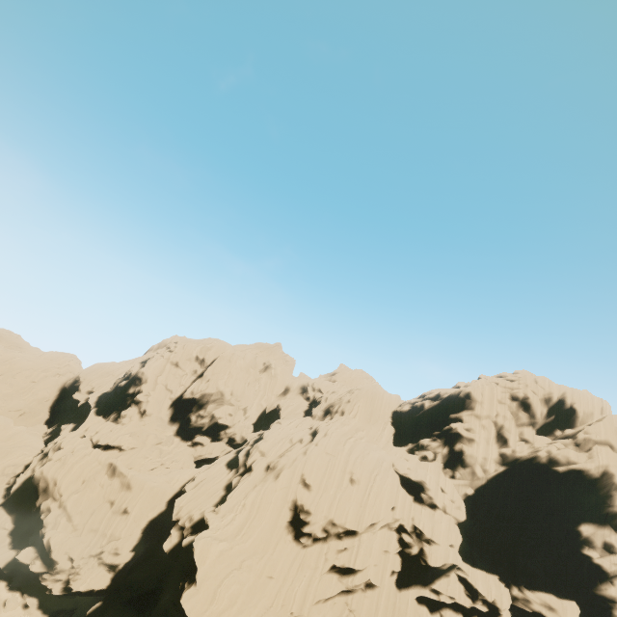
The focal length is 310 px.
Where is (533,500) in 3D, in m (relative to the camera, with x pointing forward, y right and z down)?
(42.53, 31.03, 26.52)

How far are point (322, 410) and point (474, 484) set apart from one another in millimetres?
25005

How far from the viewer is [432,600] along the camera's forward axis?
130 ft

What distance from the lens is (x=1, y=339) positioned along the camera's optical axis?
2876 inches

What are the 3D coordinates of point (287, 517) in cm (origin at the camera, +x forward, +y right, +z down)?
(3691, -248, 2497)

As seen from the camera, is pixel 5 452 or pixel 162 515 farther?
pixel 5 452

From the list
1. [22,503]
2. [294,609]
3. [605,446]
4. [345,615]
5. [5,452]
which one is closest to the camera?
[294,609]

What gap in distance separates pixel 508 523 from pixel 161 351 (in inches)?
2389

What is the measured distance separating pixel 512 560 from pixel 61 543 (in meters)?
60.7

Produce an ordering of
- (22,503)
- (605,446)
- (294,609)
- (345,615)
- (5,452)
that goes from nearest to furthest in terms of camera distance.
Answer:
(294,609) → (345,615) → (605,446) → (22,503) → (5,452)

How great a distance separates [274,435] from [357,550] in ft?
61.2

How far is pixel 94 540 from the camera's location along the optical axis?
4059cm

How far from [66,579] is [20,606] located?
5656 millimetres

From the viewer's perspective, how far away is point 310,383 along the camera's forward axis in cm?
6738

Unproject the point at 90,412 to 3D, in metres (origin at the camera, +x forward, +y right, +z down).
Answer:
(55.69, -39.42, 18.71)

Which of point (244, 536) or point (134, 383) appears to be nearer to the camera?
point (244, 536)

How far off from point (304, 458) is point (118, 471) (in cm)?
2720

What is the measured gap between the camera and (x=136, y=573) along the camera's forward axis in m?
37.0

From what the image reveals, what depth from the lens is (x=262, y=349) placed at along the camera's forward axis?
253ft

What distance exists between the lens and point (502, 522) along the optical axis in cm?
4459

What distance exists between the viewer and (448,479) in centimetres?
4369

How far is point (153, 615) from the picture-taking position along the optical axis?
107 feet
